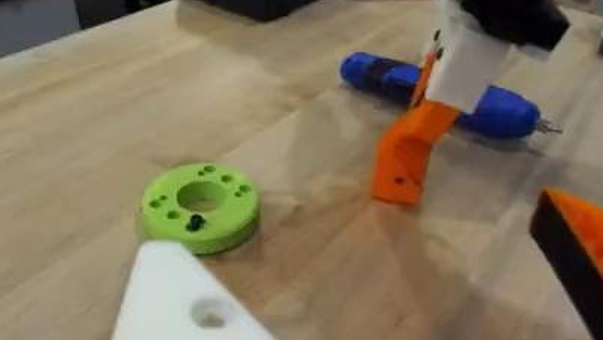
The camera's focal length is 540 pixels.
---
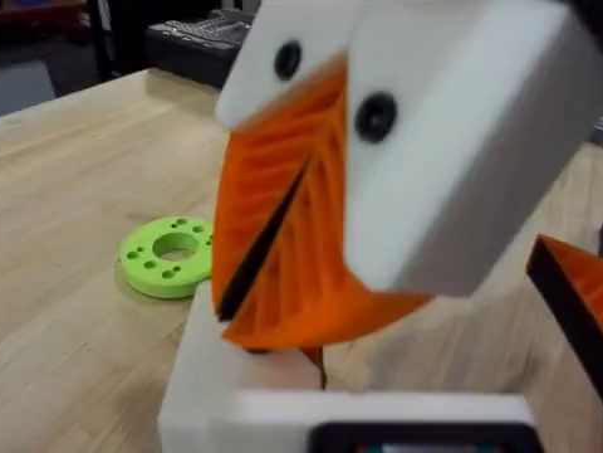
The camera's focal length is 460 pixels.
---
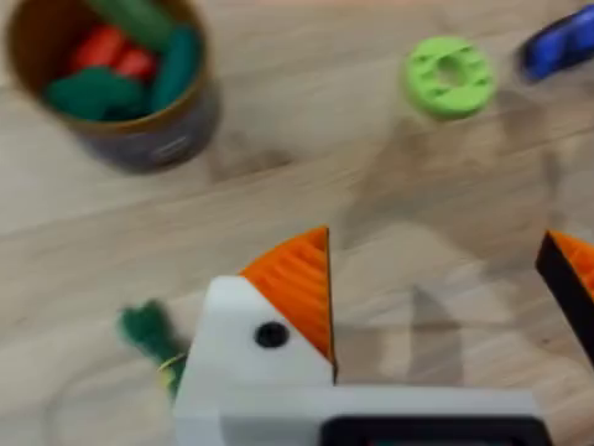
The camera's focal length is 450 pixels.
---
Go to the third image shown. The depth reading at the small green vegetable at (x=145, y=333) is 35.9 centimetres.
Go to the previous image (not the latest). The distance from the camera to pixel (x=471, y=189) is 9.3 centimetres.
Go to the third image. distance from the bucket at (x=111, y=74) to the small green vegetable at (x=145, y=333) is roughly 19.7 centimetres
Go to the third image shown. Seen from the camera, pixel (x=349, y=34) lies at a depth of 47.8 centimetres.
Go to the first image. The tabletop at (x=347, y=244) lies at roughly 41.0 centimetres from the camera.
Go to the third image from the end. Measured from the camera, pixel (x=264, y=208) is 43.7 centimetres away.
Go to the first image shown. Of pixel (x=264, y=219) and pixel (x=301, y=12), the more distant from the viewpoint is pixel (x=301, y=12).
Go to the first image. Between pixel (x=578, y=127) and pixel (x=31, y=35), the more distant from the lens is pixel (x=31, y=35).
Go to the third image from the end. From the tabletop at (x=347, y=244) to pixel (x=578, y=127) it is 32.2 centimetres.
